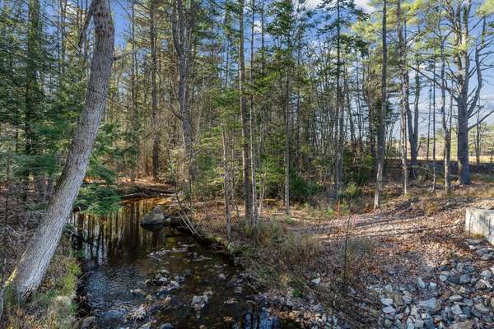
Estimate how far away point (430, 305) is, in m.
4.543
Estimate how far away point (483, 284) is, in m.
4.688
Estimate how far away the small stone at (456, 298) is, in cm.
458.2
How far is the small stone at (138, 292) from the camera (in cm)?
571.1
